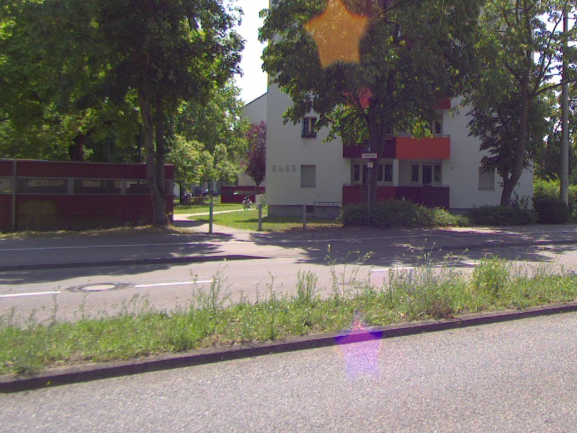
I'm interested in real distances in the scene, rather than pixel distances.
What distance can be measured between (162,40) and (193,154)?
33.7 metres

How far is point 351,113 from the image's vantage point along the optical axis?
2201cm

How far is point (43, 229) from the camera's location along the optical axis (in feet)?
46.5

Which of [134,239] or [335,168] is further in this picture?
[335,168]

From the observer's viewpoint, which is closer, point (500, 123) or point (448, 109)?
point (500, 123)

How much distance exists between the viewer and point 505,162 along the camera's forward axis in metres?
23.3

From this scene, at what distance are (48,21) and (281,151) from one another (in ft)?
58.0

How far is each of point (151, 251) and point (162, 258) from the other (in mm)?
1586

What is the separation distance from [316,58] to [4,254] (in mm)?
10395

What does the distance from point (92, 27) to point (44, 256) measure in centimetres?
886

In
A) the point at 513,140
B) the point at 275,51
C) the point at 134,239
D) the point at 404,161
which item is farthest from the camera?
the point at 404,161

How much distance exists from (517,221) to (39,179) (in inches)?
647

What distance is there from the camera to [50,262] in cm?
982

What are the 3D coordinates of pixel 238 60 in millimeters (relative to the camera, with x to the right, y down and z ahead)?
(-1650, -5143, 19002)

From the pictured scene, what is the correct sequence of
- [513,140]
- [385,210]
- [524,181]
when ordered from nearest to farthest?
[385,210] → [513,140] → [524,181]

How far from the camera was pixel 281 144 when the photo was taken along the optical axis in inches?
1241

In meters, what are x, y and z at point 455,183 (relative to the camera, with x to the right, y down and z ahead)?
(9.22, -1.75, 29.27)

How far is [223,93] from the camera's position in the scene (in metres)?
68.6

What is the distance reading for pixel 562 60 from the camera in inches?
806

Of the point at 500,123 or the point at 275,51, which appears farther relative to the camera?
the point at 500,123

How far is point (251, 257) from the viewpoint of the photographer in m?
10.5

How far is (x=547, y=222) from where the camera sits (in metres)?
19.8

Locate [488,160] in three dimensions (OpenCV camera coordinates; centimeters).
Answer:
(898, -242, 2357)
